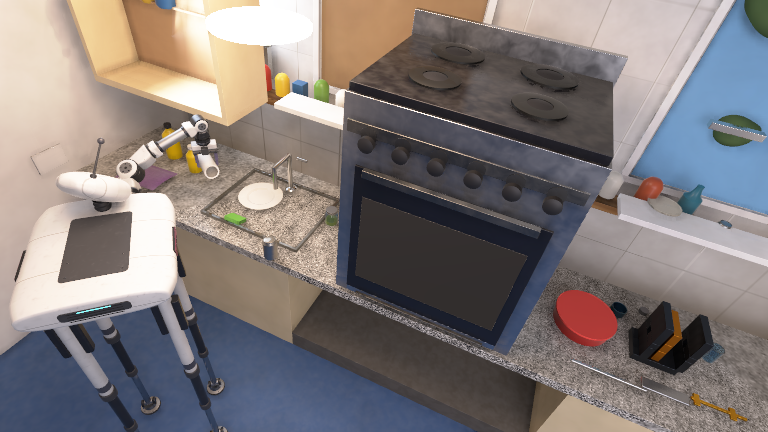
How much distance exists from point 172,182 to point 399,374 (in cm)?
168.7

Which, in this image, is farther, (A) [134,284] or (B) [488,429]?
(B) [488,429]

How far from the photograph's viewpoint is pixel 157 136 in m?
2.643

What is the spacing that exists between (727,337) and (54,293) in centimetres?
265.7

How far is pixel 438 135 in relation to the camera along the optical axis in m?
1.245

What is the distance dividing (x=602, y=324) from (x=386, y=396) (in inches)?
50.90

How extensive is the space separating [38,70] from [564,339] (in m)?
2.846

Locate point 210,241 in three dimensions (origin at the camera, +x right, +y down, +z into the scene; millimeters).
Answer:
(-957, 141, 2278)

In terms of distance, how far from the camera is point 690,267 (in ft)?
7.248

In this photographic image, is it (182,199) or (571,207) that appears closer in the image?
(571,207)

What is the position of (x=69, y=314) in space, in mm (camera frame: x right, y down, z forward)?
(-898, 281, 1180)

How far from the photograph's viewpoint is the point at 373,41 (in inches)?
85.92

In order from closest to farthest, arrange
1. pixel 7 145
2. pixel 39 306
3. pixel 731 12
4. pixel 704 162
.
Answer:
pixel 39 306
pixel 731 12
pixel 704 162
pixel 7 145

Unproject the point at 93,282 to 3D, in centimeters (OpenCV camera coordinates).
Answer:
(-86.5, 19.8, 123.0)

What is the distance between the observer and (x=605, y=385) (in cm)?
165.9

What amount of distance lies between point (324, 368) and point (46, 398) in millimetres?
1502

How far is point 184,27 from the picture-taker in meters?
2.128

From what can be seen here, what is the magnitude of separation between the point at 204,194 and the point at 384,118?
55.39 inches

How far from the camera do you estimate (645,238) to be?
221.6 centimetres

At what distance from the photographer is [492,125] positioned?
117.0 cm

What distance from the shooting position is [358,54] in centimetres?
225.9

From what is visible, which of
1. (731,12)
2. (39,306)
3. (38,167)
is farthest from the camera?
(38,167)

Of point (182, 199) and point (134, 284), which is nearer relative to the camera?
point (134, 284)
